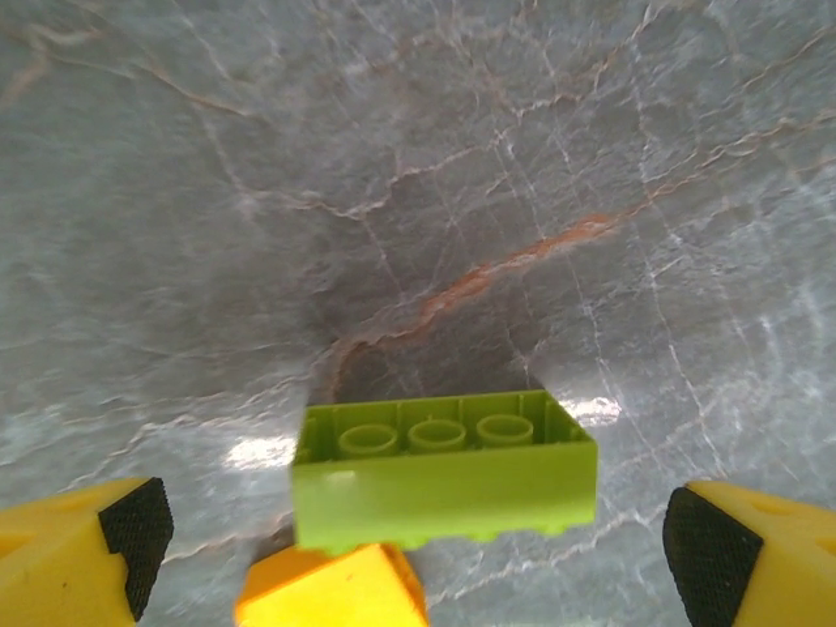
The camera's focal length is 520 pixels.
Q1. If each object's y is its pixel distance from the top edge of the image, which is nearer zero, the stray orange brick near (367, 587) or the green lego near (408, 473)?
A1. the green lego

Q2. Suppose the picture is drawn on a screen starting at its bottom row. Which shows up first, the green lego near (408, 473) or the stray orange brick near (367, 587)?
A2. the stray orange brick

